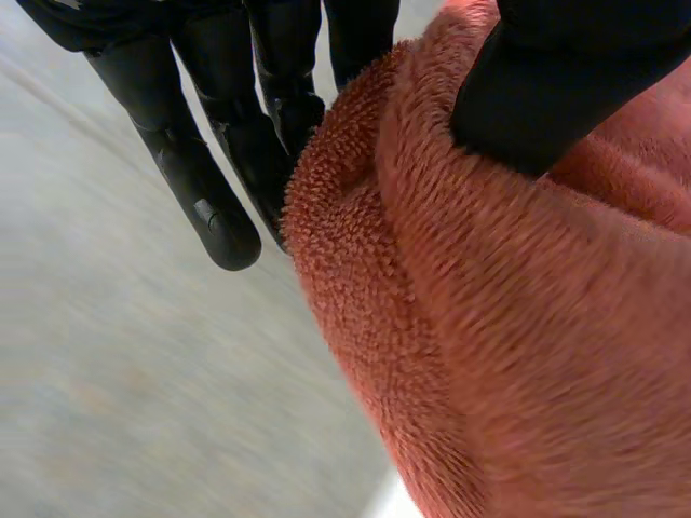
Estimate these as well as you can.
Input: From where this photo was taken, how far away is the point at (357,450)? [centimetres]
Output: Roughly 67.5 centimeters.
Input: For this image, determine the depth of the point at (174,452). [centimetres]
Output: Roughly 60.8 centimeters.
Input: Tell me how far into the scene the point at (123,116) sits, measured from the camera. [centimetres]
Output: Roughly 67.5 centimeters.
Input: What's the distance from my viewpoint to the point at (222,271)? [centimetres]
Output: Roughly 67.0 centimeters.
